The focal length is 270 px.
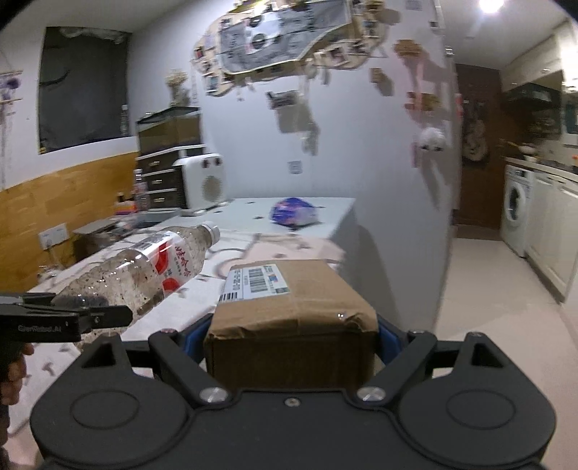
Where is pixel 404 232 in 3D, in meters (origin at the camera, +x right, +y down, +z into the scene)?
(0.462, -0.080, 1.075)

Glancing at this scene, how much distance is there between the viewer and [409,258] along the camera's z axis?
1107 millimetres

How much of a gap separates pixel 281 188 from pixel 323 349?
115.2 cm

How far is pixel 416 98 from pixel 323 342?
1.049 metres

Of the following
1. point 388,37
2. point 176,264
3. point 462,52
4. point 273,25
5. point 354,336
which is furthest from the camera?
point 462,52

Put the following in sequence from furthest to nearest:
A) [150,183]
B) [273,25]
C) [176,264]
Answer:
[150,183], [273,25], [176,264]

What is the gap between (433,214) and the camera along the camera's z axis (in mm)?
998

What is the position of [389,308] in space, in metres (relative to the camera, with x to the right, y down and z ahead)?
(0.460, 0.275, 1.230)

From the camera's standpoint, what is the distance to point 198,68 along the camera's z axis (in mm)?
1096

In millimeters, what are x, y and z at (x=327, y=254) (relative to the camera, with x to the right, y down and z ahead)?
(69, 7, 577)

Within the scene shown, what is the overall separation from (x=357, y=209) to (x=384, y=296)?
1.426ft

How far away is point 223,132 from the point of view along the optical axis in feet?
3.941

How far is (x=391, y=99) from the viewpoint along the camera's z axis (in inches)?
34.84

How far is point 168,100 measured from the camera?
1.227 m

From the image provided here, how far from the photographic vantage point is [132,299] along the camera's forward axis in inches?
7.60

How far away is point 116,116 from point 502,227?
3611mm

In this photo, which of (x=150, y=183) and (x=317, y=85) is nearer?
(x=317, y=85)

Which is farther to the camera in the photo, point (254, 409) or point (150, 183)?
point (150, 183)

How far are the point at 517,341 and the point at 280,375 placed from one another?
1.650 metres

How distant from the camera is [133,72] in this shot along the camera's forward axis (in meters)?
1.229

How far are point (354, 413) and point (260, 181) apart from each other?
4.090 ft

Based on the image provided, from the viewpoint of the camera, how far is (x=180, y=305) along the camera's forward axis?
41.4cm

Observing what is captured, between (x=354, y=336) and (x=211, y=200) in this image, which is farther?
(x=211, y=200)
